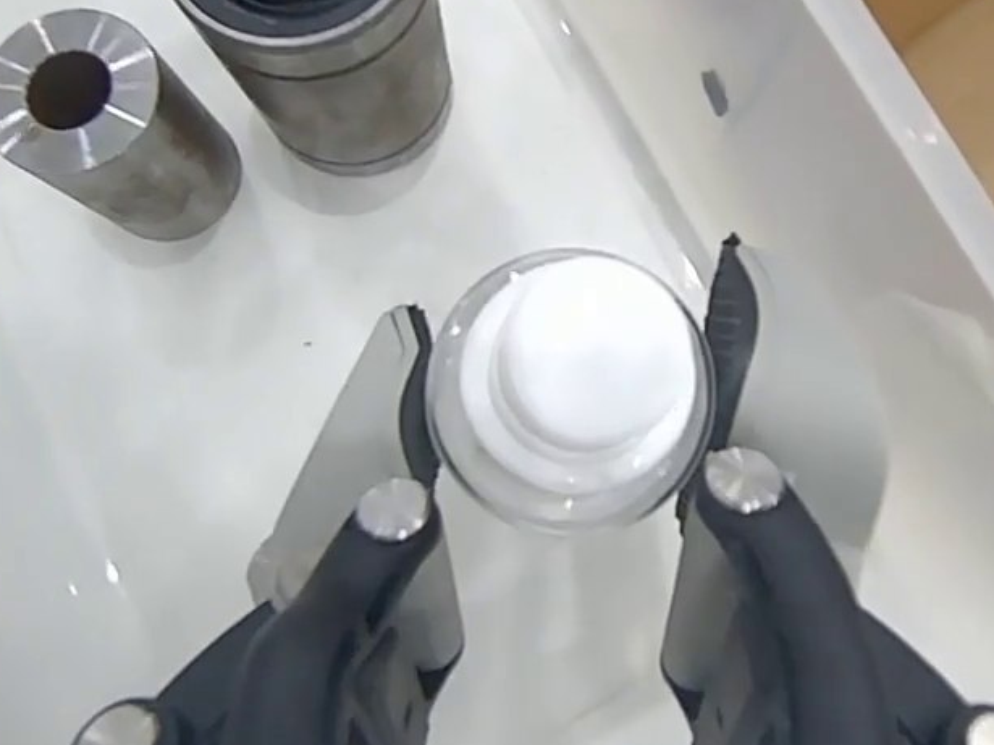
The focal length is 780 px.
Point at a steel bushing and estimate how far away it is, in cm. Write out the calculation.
Position in the image: (105, 133)
Edge pixels: (70, 197), (157, 53)
Size in the image = √((157 − 70)² + (197 − 53)²) = 168 px
Physical size ≈ 3.6 cm
Depth = focal length × physical size / size in the image = 780 × 3.6 / 168 = 16.7 cm
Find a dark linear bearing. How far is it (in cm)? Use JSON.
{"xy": [319, 5], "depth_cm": 14.7}
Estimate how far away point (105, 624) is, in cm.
18.8
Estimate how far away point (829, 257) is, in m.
0.16
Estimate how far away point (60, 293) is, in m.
0.20
